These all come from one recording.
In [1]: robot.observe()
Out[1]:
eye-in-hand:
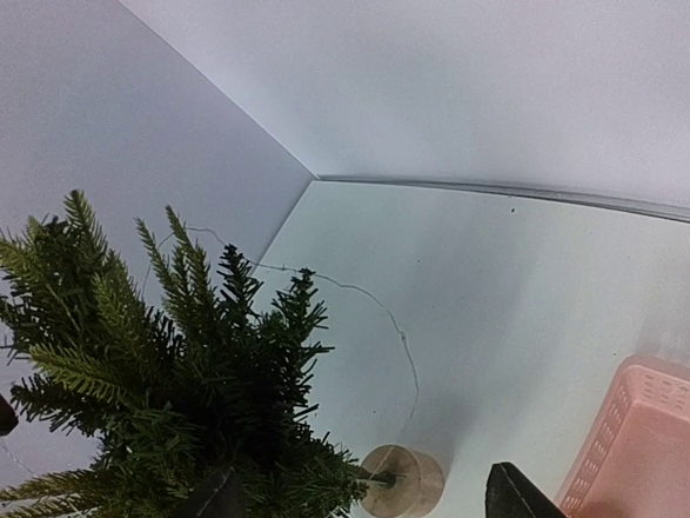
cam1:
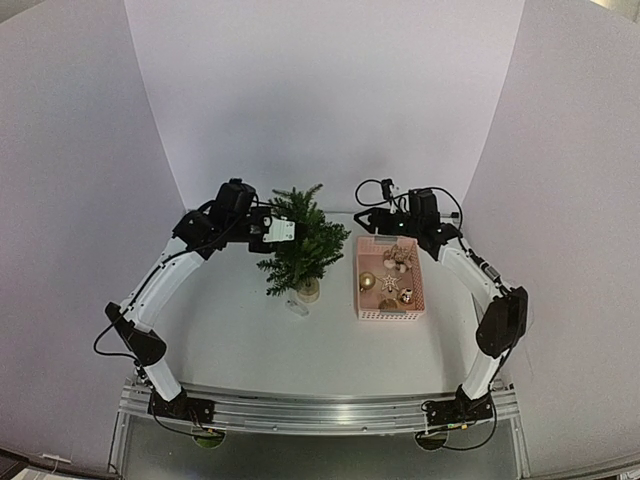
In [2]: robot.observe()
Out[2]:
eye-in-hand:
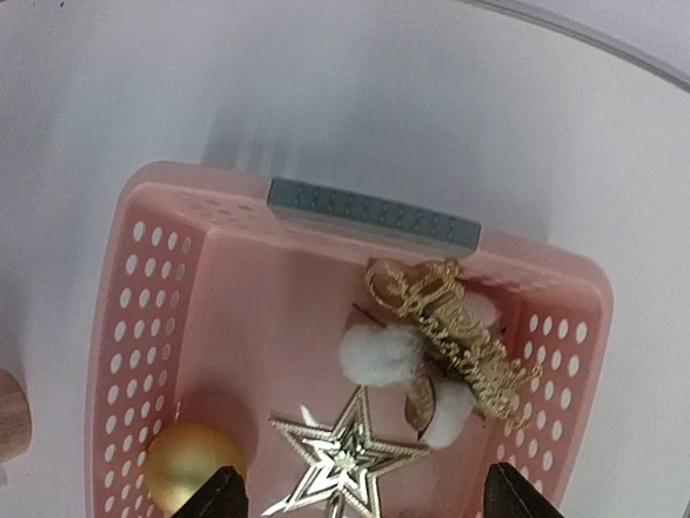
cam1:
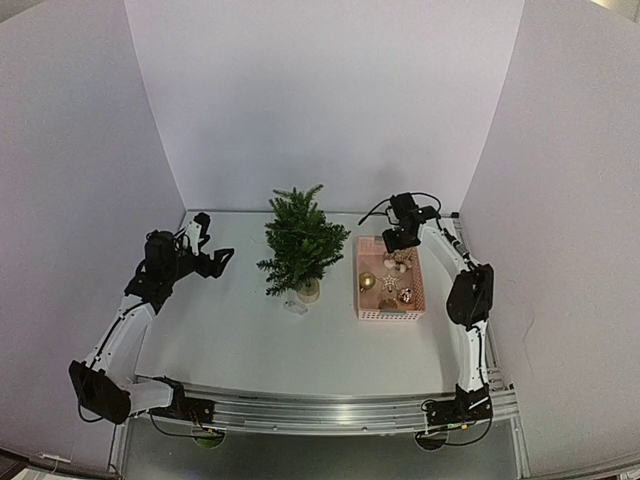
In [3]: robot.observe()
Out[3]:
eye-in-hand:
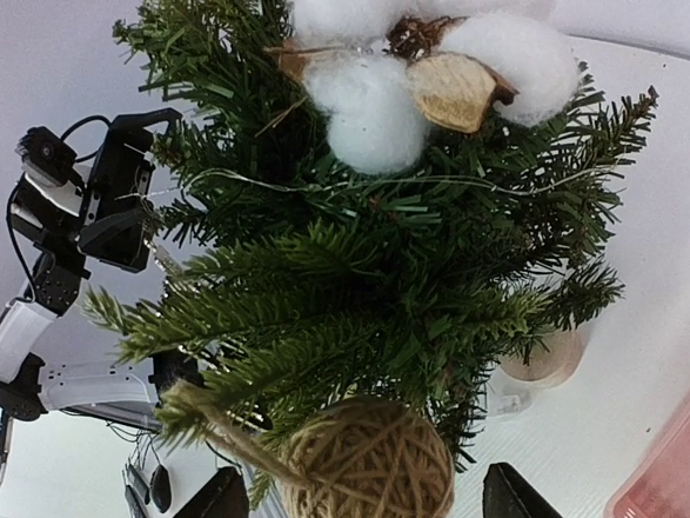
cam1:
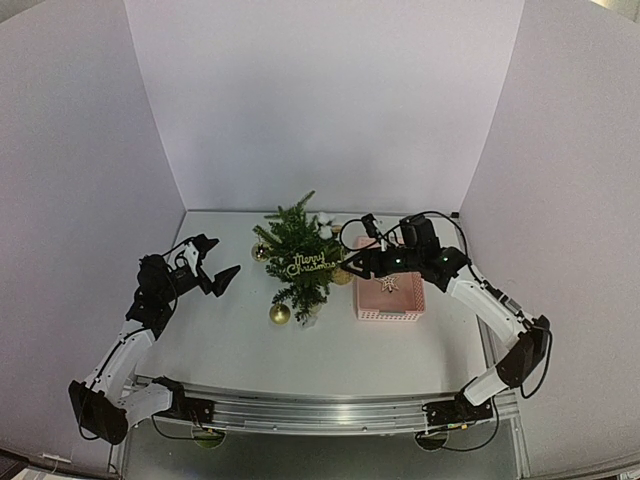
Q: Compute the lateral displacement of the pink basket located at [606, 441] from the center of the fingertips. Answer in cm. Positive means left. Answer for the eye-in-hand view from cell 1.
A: -19.0
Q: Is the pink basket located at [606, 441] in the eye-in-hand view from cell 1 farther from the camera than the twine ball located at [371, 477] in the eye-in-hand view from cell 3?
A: Yep.
